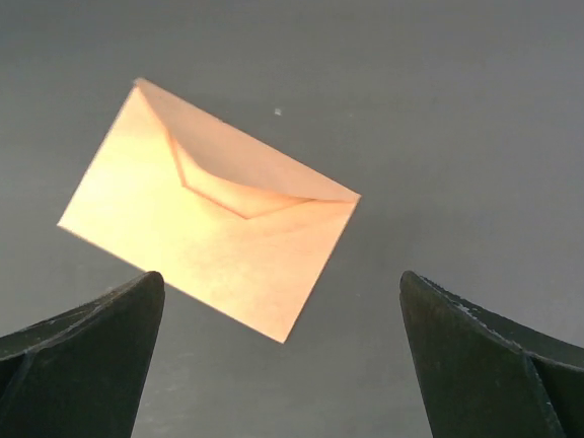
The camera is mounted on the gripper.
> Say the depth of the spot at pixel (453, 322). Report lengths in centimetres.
~10.3 centimetres
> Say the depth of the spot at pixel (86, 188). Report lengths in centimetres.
~25.5 centimetres
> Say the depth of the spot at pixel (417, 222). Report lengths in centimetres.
~26.4 centimetres
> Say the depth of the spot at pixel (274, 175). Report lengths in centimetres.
~26.1 centimetres
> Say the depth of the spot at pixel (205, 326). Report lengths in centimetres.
~25.3 centimetres
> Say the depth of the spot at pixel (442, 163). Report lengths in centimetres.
~26.8 centimetres
